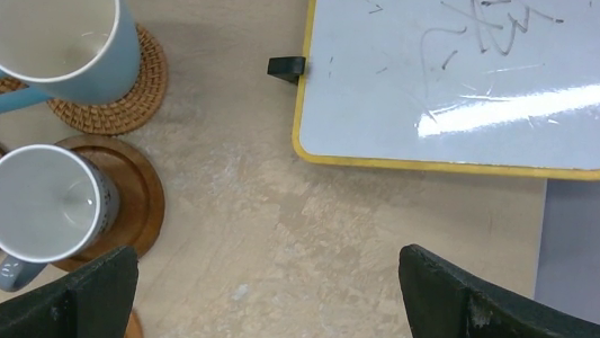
The whiteboard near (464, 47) within 430 mm of the fingers' ends? Reply YES or NO. YES
